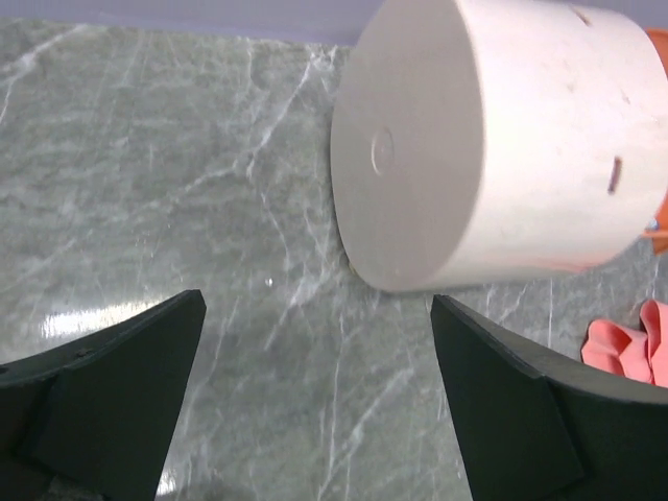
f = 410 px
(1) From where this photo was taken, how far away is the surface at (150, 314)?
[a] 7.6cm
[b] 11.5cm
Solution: [b] 11.5cm
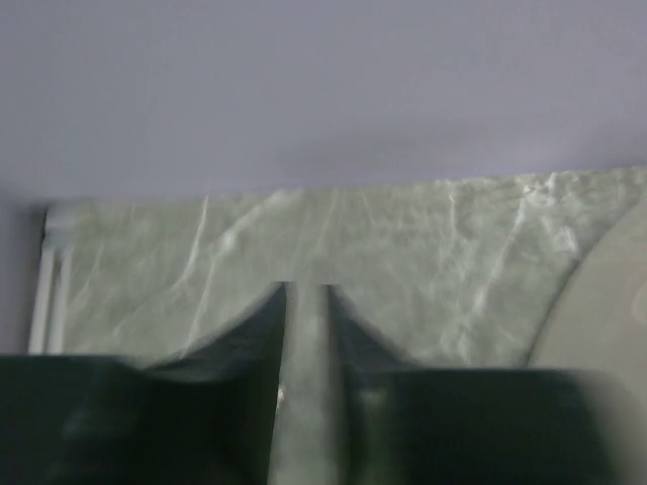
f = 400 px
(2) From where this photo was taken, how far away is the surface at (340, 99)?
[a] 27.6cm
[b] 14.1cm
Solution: [a] 27.6cm
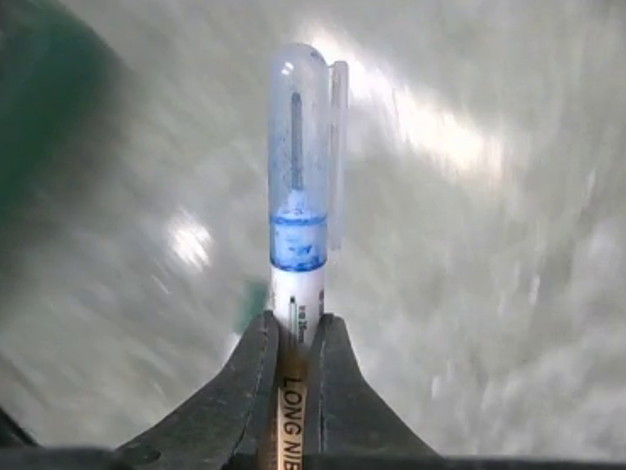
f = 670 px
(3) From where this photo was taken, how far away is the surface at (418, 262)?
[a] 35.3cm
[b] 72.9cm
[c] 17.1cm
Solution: [a] 35.3cm
